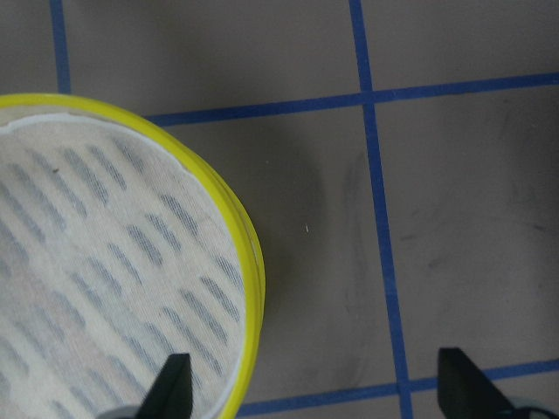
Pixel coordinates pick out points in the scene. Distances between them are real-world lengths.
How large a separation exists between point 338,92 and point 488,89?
12.7 centimetres

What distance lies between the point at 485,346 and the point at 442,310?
46mm

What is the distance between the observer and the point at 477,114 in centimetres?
33.6

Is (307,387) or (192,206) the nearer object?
(192,206)

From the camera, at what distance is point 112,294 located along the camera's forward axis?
0.762ft

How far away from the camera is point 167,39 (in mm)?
326

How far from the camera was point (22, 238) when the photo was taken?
231 millimetres

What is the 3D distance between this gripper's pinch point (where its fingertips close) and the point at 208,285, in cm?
9.3

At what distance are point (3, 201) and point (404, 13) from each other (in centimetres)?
32.3

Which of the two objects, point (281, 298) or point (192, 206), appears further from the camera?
point (281, 298)

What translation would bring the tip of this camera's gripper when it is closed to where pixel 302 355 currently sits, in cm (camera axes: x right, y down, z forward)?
(0.3, 5.9, 16.1)

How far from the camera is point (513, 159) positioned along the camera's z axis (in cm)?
33.5

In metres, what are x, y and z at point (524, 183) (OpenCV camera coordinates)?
(0.199, -0.019, 0.335)

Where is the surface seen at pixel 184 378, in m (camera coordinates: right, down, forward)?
(-0.033, 0.057, 0.135)

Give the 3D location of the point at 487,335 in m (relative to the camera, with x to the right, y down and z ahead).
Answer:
(0.166, 0.105, 0.329)

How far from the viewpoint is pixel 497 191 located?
0.334 m

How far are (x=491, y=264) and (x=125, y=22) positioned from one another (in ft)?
1.172

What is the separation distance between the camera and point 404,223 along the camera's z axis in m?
0.329

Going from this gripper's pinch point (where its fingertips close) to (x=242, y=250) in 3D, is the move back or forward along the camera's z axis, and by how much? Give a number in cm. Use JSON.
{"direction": "forward", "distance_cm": 4.0}

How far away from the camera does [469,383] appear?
4.75 inches

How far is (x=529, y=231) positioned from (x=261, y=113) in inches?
9.54

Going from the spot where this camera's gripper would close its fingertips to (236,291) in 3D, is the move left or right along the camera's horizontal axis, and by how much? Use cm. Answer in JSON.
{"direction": "left", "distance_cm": 3.9}

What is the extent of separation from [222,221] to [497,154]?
242mm

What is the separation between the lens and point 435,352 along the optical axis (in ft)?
1.070

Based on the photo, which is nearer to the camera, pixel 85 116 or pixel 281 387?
pixel 85 116
